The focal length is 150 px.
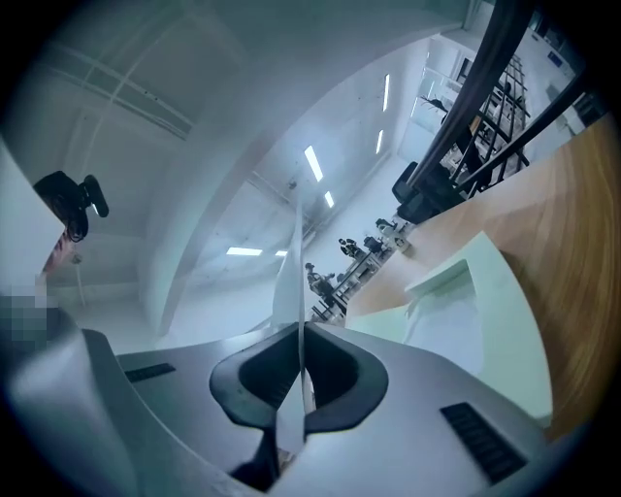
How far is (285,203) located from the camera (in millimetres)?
4059

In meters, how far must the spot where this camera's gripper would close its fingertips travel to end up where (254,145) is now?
1.449

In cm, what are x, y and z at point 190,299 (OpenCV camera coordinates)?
(-260.0, 110.0, 265.7)

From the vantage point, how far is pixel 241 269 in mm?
4424

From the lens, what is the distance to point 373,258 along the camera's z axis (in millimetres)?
4087

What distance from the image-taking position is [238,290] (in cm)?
397.9

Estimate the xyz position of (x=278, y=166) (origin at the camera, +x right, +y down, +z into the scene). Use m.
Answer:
(-0.660, -1.903, 3.050)

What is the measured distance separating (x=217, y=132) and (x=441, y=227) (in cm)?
198.8

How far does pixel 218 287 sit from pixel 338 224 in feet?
15.115

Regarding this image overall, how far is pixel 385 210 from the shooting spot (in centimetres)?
515.2

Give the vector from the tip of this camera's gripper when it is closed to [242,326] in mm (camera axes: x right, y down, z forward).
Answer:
(-1683, 1920, 3233)

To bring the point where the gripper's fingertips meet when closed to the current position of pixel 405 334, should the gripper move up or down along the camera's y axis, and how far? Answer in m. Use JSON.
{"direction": "down", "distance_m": 0.148}

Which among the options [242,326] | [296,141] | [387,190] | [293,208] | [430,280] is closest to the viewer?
[430,280]

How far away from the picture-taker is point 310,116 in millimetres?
2565

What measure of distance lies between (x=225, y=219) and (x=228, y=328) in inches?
99.97

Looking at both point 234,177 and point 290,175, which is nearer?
point 234,177

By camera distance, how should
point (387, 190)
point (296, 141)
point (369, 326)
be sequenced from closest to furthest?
1. point (369, 326)
2. point (296, 141)
3. point (387, 190)

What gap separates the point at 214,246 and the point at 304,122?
3449 mm

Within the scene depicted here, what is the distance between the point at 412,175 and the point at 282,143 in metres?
2.895

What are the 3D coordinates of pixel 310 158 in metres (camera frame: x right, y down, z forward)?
(0.042, -1.836, 2.673)

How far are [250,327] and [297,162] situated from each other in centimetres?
444.8

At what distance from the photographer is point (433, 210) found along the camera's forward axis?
0.917m

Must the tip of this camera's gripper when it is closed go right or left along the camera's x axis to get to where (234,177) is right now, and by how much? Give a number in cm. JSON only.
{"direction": "left", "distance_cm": 65.7}

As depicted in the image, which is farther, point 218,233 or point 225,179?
point 218,233

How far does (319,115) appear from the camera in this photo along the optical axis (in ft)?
8.675

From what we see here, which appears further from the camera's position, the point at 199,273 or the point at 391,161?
the point at 391,161

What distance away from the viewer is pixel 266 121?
39.79 inches
